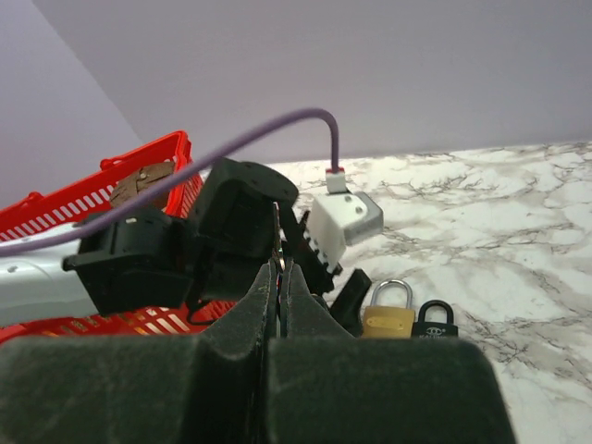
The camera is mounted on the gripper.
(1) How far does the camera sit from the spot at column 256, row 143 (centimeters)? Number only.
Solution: 86.6
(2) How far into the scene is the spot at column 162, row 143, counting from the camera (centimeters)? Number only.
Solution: 57.8
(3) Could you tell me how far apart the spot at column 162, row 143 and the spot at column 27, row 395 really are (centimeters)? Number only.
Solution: 59.8
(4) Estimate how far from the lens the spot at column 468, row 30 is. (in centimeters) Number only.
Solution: 53.5
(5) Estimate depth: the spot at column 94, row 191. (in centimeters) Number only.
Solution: 61.1
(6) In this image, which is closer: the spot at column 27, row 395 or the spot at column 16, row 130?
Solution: spot at column 27, row 395
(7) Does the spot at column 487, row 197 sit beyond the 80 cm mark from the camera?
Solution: no
